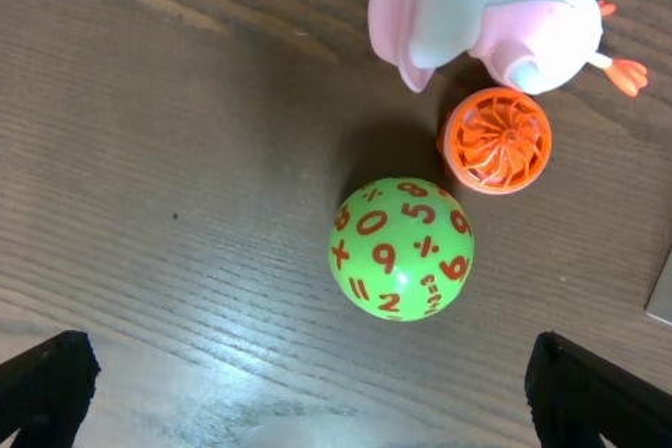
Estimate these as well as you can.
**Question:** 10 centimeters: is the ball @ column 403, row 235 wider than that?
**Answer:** no

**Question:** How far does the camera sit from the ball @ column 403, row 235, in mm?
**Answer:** 183 millimeters

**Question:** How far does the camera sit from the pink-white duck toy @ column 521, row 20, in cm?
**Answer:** 19.6 centimeters

